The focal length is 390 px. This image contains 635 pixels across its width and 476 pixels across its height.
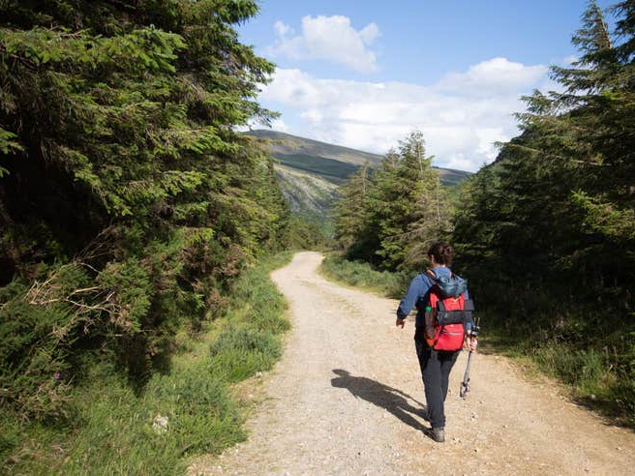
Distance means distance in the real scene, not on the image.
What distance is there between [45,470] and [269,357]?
462cm

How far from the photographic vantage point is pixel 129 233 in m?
5.12

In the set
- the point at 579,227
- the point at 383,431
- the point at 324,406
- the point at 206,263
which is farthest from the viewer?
the point at 206,263

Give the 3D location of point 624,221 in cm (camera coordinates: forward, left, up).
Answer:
(602, -507, 28)

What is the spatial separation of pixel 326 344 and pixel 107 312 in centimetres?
552

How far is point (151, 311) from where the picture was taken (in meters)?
6.33

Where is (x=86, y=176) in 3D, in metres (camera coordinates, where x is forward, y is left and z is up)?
(4.07, 2.24, 0.60)

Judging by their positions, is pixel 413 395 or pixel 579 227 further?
pixel 579 227

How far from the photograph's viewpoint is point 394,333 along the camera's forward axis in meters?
10.3

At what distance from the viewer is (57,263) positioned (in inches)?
178

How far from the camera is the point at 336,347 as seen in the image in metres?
9.06

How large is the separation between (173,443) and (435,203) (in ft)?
64.1

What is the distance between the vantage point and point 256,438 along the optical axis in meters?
4.84

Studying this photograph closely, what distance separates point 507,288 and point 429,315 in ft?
31.0

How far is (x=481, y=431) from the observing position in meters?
4.71

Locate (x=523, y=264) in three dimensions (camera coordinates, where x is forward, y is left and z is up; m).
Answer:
(13.87, -7.63, -0.99)

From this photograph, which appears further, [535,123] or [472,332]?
[535,123]

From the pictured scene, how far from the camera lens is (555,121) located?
33.5ft

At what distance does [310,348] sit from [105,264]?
5.21 metres

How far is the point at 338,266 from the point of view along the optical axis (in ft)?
103

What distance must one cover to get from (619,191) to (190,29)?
8668 millimetres

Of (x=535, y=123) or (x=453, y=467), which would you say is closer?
(x=453, y=467)

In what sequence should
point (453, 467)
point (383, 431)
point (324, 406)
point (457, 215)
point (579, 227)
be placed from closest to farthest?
point (453, 467) < point (383, 431) < point (324, 406) < point (579, 227) < point (457, 215)
